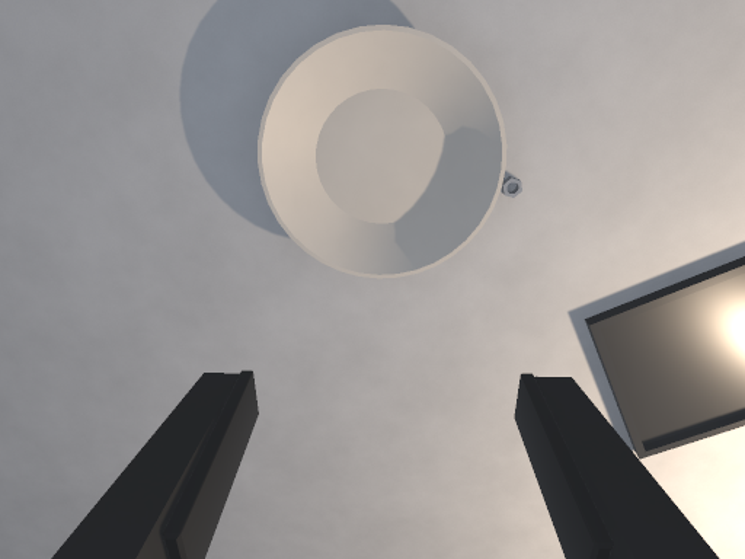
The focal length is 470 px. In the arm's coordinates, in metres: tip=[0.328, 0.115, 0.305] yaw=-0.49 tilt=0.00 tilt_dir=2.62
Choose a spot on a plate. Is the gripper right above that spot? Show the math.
Plate: pixel (381, 152)
Going straight down, the gripper lands at: (388, 159)
Offset right in the image: about -0.005 m
Offset up in the image: about 0.005 m
Image right, in the arm's axes = (cos(yaw), sin(yaw)) = (cos(-0.49), sin(-0.49)) = (0.882, -0.471)
Image up, in the arm's axes = (-sin(yaw), cos(yaw)) = (0.471, 0.882)
Move = offset right * image right + offset up * image up = -0.005 * (0.882, -0.471) + 0.005 * (0.471, 0.882) = (-0.002, 0.007) m
Target = tip + move = (0.328, 0.115) + (-0.002, 0.007) = (0.326, 0.122) m
Length of the move = sqrt((-0.002)^2 + 0.007^2) = 0.007 m
Lined up (within 0.02 m)? 0.007 < 0.02, so yes
